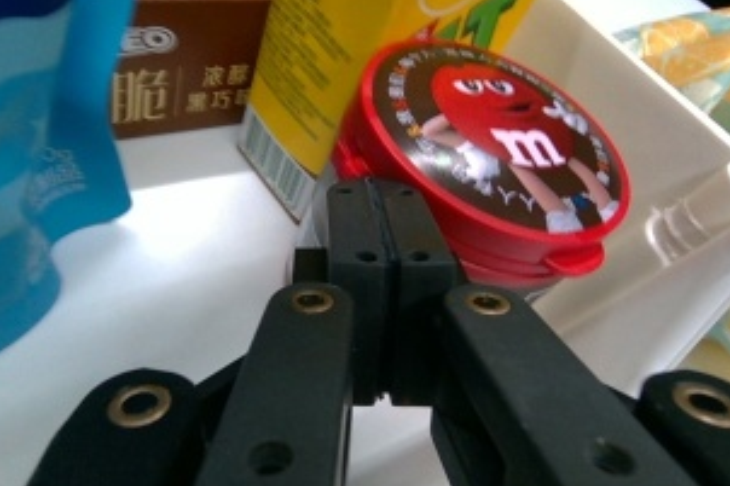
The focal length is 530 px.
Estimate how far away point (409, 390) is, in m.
0.08
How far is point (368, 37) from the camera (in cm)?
12.5
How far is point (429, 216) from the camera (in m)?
0.09
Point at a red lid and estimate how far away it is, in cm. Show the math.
Pixel: (462, 126)
Opposite edges: (366, 72), (600, 239)
Size in pixels = √((600 - 366)² + (239 - 72)²) = 287 px
True size ≈ 5.5 cm
Distance from the camera = focal length · true size / size in pixels = 530 · 5.5 / 287 = 10.2 cm
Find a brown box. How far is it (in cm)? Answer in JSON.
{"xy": [189, 47], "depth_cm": 15.8}
